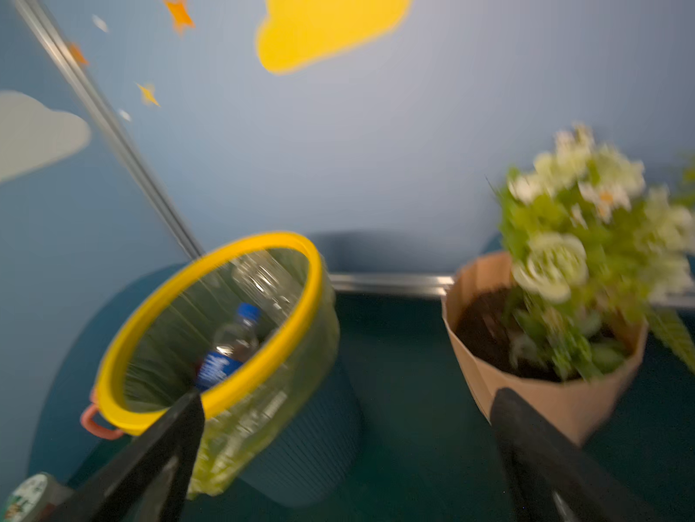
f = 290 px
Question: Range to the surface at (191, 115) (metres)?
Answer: approximately 0.581 m

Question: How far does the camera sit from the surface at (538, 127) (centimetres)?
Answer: approximately 38.1 cm

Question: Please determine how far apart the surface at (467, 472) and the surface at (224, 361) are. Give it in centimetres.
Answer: approximately 36.8 cm

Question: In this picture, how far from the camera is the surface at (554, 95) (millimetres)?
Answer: approximately 355 mm

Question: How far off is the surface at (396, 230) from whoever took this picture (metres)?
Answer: approximately 0.569 m

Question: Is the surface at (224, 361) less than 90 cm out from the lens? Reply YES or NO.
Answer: YES

